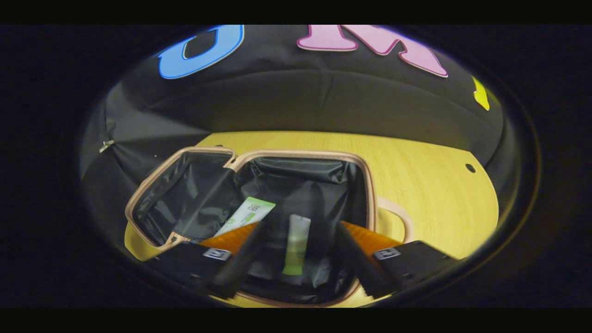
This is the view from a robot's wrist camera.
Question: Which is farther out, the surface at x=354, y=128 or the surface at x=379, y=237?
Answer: The surface at x=354, y=128.

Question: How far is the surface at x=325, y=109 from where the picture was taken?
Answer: About 31.9 centimeters.

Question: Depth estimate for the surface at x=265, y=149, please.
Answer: About 25.7 centimeters.

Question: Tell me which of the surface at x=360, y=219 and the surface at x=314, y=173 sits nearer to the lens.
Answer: The surface at x=360, y=219.

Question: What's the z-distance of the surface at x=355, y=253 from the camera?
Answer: About 8.0 centimeters.

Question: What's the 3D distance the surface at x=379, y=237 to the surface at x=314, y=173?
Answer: About 17.3 centimeters.

